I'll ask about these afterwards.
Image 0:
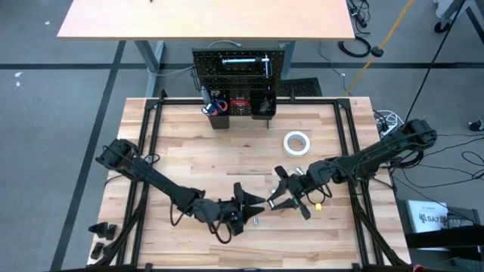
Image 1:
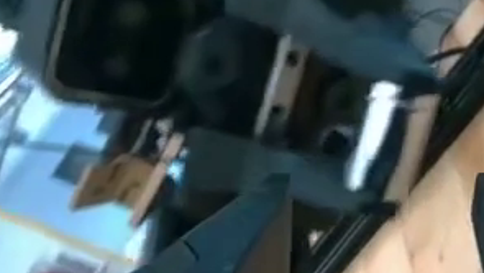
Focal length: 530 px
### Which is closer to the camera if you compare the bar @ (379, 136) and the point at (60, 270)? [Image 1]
The bar @ (379, 136)

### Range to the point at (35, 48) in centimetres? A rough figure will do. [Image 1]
Approximately 18 centimeters

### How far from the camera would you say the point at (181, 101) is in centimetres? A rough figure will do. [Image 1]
Approximately 20 centimeters

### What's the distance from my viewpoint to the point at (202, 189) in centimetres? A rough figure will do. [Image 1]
Approximately 17 centimeters

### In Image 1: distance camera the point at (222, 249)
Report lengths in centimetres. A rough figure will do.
Approximately 7 centimeters

